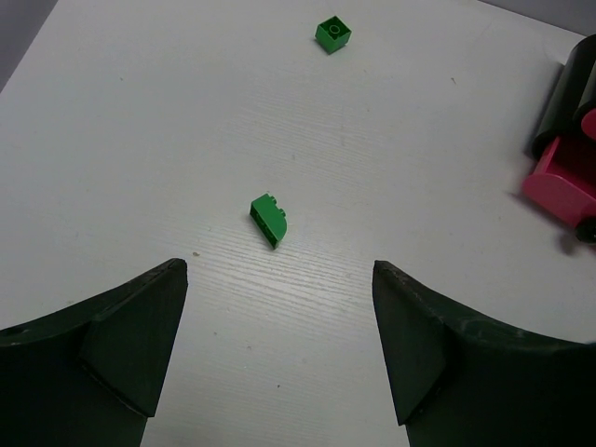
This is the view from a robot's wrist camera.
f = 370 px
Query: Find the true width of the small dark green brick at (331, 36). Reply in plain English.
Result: About 4.0 cm, judging by the image.
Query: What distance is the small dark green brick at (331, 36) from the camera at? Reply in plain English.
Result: Depth: 46.1 cm.
